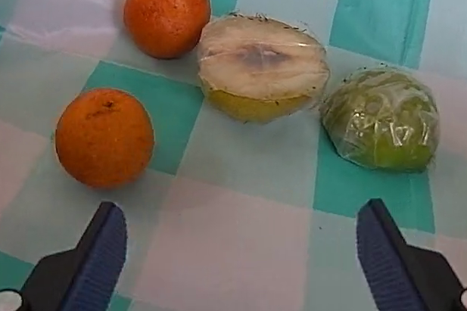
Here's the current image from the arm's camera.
[request] Compared with the cut half fruit @ x=263, y=69, does the small orange @ x=103, y=131 have more room between it and the photo's top edge?
[reply] yes
[request] Which one, the cut half fruit @ x=263, y=69 or the small orange @ x=103, y=131, is not the rightmost of the two?
[reply] the small orange
[request] With x increasing rightward, is the step dx from the image centre to the small orange @ x=103, y=131 positive?
[reply] no
